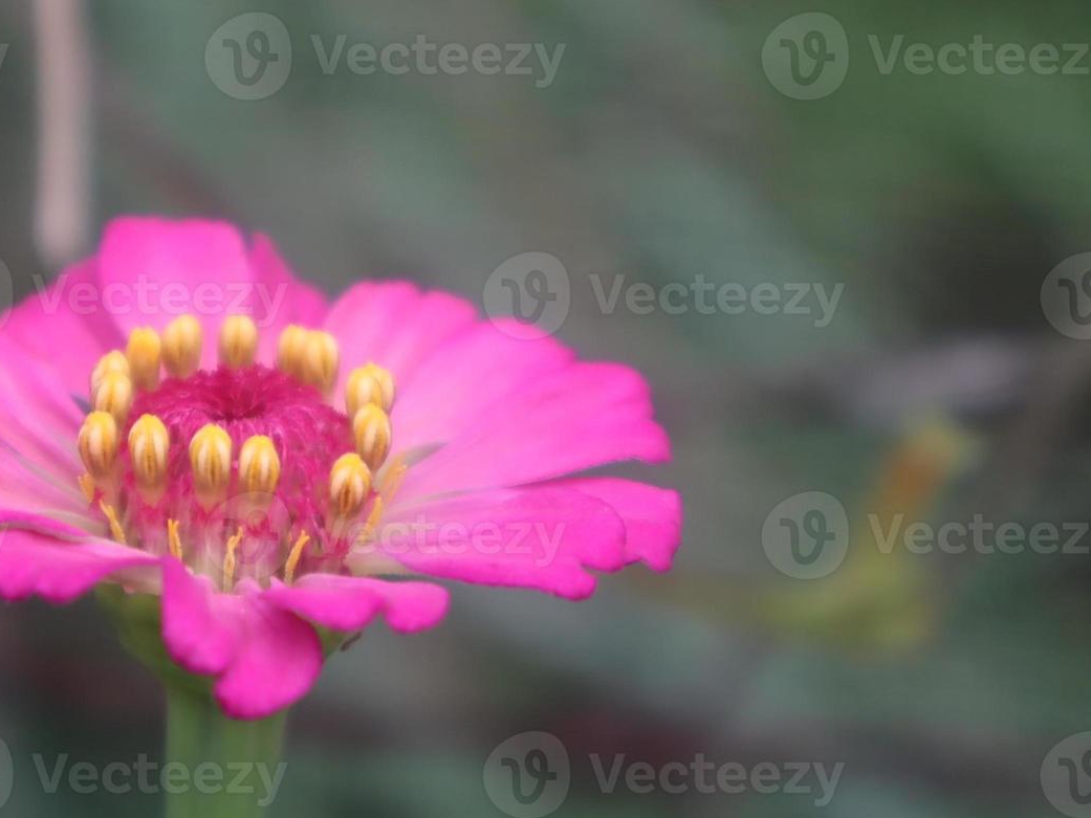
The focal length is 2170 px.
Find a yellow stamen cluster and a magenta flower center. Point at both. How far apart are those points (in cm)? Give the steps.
Yellow stamen cluster: at (215, 441), depth ≈ 15.8 cm
Magenta flower center: at (238, 451), depth ≈ 16.2 cm
Difference across the image ≈ 0.2 cm
Depth difference = 16.2 − 15.8 = 0.4 cm
Total distance = √(difference across the image² + depth difference²) = √(0.2² + 0.4²) = 0.4 cm
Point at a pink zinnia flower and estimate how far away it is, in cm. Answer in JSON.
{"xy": [256, 454], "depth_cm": 15.8}
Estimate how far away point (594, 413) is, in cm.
16.5
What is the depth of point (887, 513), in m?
0.239
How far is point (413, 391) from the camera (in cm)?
18.2
